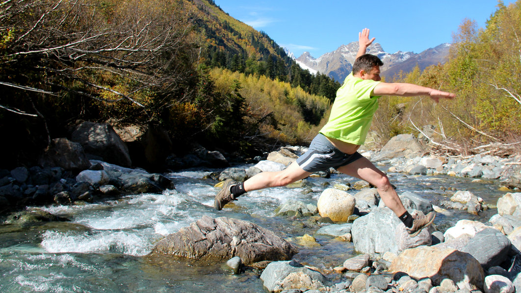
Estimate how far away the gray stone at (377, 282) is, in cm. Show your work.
Endpoints: (365, 282), (388, 282)
Actual span ≈ 28.0 cm
Span in pixels = 388 - 365 = 23 px
Focal length ≈ 360 px
Depth = focal length * actual span / span in pixels = 360 * 28.0 / 23 = 438.3 cm
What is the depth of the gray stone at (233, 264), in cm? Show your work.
Endpoints: (235, 256), (235, 273)
Actual span ≈ 25.5 cm
Span in pixels = 273 - 256 = 17 px
Depth = focal length * actual span / span in pixels = 360 * 25.5 / 17 = 540.0 cm
